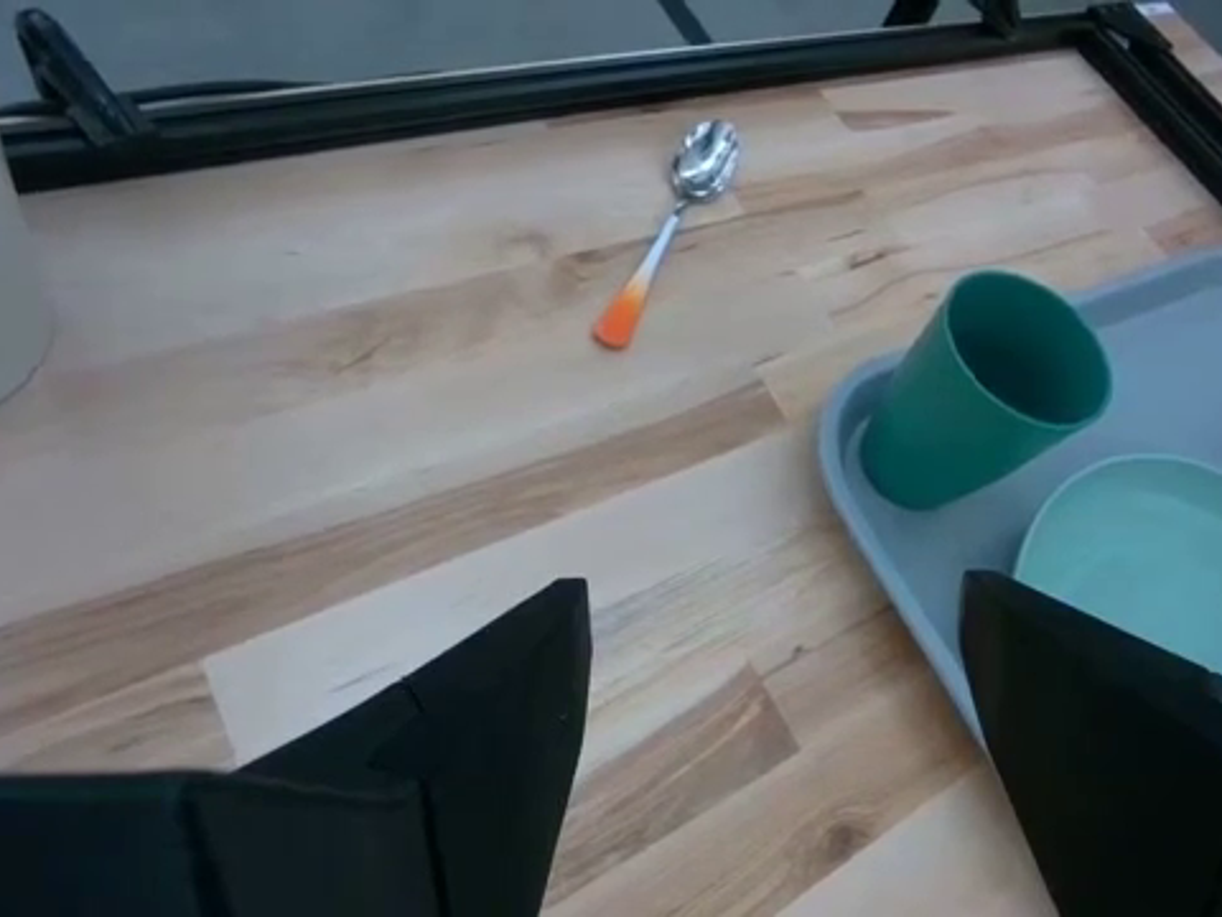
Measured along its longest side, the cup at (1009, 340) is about 11.1 centimetres.
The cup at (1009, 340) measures 7.1 centimetres across.
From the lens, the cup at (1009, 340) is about 37.5 centimetres away.
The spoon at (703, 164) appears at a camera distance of 46.5 centimetres.
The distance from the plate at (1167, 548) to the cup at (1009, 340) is 15.9 centimetres.
